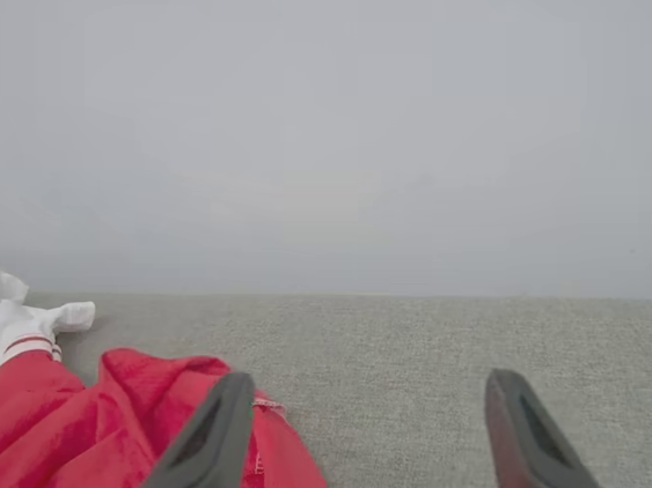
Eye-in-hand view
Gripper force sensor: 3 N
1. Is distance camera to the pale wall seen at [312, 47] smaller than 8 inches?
no
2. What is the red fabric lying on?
A grey, fabric-like surface
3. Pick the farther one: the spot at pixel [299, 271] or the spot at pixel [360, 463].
the spot at pixel [299, 271]
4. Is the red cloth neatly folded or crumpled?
The red cloth is crumpled.
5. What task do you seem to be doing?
Handling a piece of clothing or cloth
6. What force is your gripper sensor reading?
3 N
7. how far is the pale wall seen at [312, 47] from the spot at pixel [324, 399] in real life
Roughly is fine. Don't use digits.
ten inches
